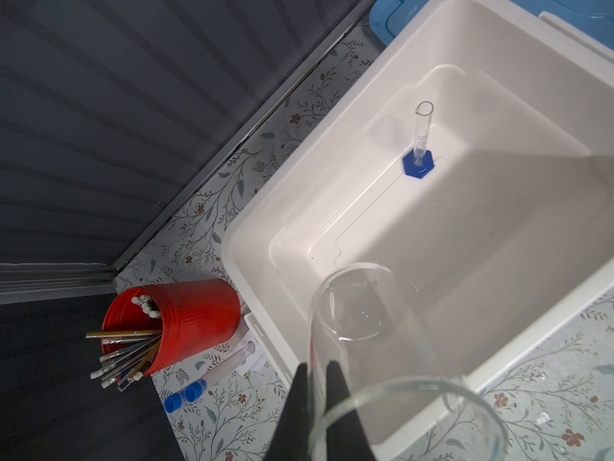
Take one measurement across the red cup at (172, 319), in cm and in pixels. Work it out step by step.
Actual size ≈ 10.2 cm
Opposite edges: (157, 285), (189, 356)
Size in the image = sqrt((189 - 157)^2 + (356 - 285)^2) = 78 px
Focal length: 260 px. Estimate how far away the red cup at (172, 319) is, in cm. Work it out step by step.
Depth = focal length * actual size / size in the image = 260 * 10.2 / 78 = 34.0 cm
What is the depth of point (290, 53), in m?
0.456
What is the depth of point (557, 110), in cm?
21.8
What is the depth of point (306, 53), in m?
0.476
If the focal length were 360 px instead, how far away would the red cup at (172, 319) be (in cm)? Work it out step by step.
Depth = focal length * actual size / size in the image = 360 * 10.2 / 78 = 47.1 cm
